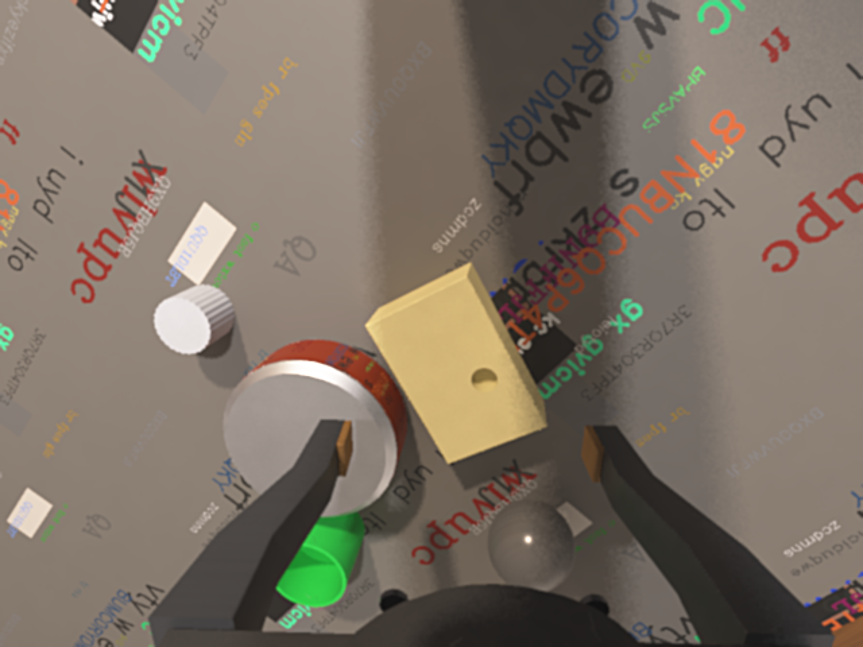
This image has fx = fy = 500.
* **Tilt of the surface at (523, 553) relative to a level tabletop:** 34 degrees
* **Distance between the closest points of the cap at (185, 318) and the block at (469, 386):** 0.075 meters
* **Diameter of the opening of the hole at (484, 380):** 0.012 meters
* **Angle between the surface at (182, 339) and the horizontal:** 0 degrees
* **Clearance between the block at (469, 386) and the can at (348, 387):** 0.011 meters
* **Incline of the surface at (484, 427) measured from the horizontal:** 0 degrees
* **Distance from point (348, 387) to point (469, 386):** 0.053 meters
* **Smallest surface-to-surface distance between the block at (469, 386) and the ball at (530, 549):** 0.038 meters
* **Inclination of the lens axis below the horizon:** 68 degrees
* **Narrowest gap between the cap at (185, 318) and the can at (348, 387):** 0.023 meters
